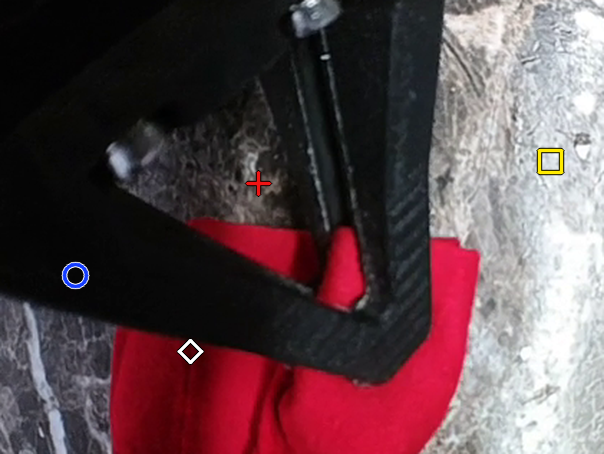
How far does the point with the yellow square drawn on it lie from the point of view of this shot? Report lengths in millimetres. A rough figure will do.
99mm
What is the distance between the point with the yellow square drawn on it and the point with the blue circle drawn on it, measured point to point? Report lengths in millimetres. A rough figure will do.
97mm
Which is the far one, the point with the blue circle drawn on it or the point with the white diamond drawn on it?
the point with the white diamond drawn on it
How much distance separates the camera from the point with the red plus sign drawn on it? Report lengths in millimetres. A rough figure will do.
109mm
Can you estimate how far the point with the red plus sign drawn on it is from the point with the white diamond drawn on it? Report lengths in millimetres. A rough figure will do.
41mm
